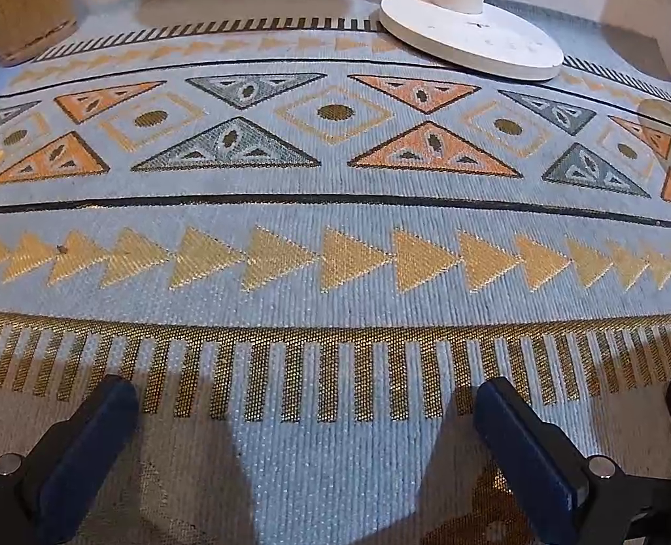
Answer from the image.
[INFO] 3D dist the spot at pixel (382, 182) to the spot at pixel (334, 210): 3 cm.
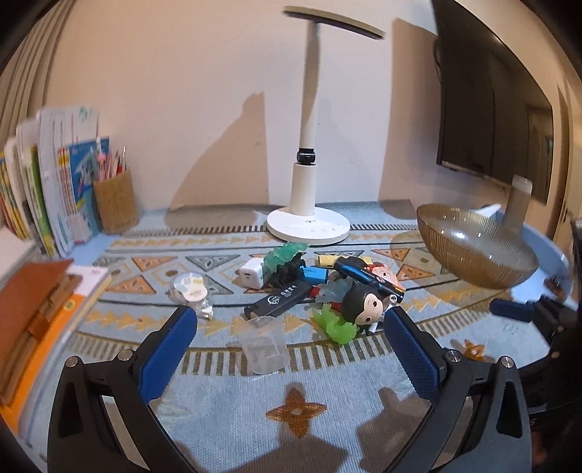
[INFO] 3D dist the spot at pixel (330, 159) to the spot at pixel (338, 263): 32 cm.
